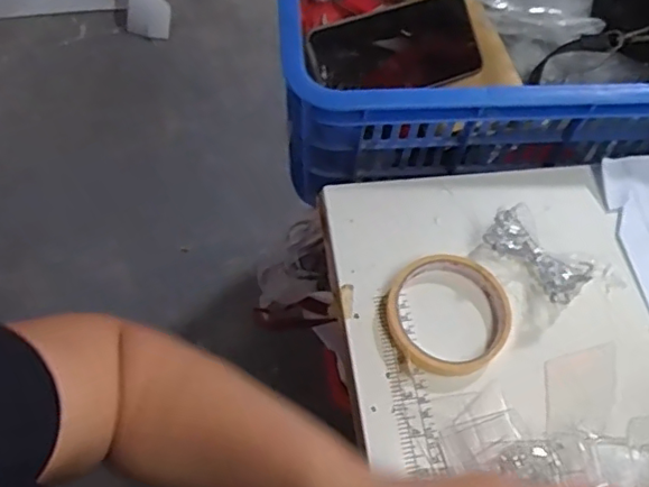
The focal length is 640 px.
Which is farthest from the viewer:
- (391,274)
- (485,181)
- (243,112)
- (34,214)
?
(243,112)

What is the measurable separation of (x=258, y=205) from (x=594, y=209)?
816 mm

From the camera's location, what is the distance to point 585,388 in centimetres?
45.3

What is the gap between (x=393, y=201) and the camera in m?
0.513

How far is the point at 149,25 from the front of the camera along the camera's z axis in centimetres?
151.6

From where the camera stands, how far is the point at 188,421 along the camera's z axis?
36.0 cm

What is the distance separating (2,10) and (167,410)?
1391 millimetres

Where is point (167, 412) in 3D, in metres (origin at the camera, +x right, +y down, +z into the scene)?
(-0.088, 0.095, 0.362)

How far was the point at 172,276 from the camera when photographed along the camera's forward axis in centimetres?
128.1

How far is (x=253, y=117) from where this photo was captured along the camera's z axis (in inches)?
54.59

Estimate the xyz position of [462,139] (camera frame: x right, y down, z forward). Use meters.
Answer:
(0.122, -0.091, 0.563)

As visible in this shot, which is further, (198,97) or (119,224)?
(198,97)

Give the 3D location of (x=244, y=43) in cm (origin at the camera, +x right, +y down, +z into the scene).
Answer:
(-18.6, -46.8, 150.0)

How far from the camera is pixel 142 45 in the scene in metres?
1.455

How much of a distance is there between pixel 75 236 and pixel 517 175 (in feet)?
3.227

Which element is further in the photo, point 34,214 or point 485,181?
point 34,214

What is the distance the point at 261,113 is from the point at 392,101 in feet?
3.009

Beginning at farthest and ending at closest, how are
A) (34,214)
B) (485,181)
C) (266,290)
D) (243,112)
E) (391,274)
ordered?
(243,112), (34,214), (266,290), (485,181), (391,274)

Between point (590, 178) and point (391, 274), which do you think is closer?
point (391, 274)

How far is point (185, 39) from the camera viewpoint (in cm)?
148.9

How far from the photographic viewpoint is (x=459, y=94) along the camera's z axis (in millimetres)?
503

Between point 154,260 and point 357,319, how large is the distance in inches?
34.91

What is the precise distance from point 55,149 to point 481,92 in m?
1.089
